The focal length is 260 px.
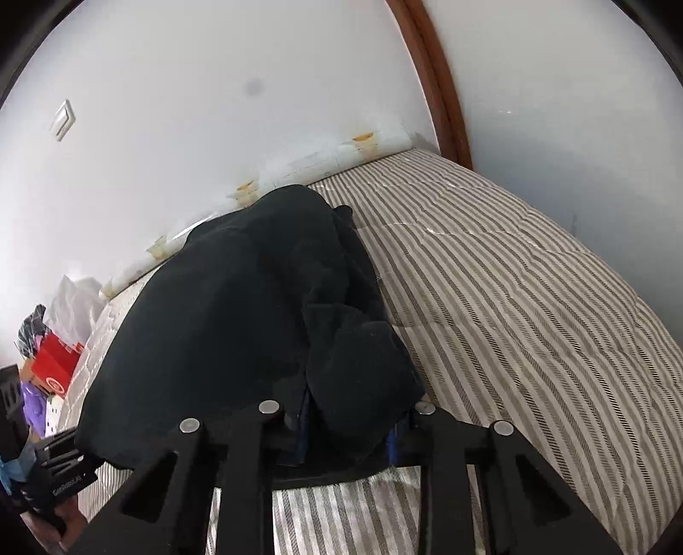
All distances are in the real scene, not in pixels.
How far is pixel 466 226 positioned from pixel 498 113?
320 mm

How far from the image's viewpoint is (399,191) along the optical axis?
0.345 m

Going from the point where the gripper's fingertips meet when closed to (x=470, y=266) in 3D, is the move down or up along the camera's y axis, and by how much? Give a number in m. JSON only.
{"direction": "up", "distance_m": 0.057}

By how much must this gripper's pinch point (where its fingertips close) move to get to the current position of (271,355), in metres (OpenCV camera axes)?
(-0.044, 0.001, 0.016)

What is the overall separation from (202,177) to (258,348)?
19.52 inches

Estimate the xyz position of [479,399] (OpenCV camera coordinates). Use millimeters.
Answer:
(78, 63, 131)

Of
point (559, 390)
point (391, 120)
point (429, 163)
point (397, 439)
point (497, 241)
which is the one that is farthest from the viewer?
point (391, 120)

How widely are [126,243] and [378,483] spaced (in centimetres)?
73.8

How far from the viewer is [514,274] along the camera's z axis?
0.603 ft

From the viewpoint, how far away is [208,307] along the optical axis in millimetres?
155

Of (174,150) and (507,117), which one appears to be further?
(174,150)

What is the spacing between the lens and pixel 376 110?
1.499 feet

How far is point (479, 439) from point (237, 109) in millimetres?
594

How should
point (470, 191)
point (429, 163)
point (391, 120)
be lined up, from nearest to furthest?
point (470, 191), point (429, 163), point (391, 120)

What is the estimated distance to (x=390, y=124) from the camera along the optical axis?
1.562 feet

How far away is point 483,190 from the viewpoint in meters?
0.286

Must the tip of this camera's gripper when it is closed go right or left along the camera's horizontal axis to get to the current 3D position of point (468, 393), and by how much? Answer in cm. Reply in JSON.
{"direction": "right", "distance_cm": 7.1}

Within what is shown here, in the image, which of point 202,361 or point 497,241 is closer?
point 202,361

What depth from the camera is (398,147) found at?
1.510 feet

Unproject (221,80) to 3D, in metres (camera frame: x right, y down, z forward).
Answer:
(-0.251, -0.422, 0.355)

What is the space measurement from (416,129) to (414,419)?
0.588 meters

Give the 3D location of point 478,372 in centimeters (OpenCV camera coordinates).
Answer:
(8.2, 5.0, 14.3)

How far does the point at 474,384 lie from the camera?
0.455 ft

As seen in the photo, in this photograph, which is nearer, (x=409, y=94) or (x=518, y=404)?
(x=518, y=404)

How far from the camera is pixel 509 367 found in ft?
0.448

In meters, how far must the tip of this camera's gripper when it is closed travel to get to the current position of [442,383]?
0.064

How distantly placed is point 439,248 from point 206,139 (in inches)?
19.82
